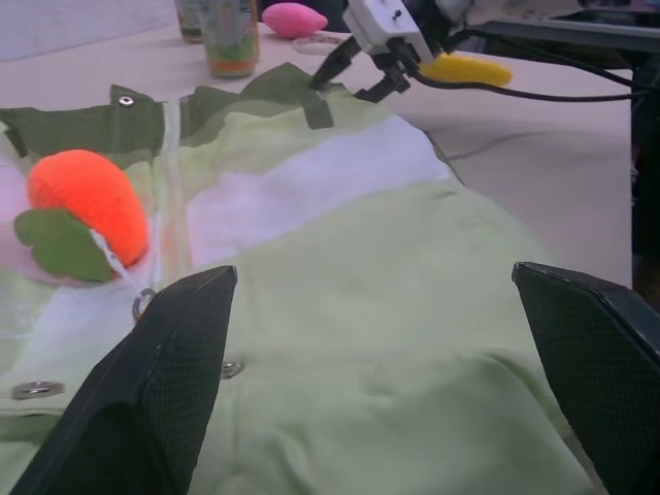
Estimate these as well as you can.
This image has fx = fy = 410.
What's the camera's distance to point (14, 146) (m)? Leave out the unit. -> 0.308
Between point (189, 436) and point (204, 160), which is further from where the shot was taken? -> point (204, 160)
between point (85, 218) and point (364, 30) which is further from camera -> point (364, 30)
I'm wondering how far point (630, 191) is from point (85, 218). Report lengths in m. Leave out the unit. -> 0.397
Distance of point (42, 259) from the lens (m)? Leave out the unit. -> 0.196
What's the distance to point (630, 191) from the camera position (m)? Leave out the unit. -> 0.336
How far are point (14, 146) and point (42, 259) from each other (m)? Leave out the unit. -> 0.173
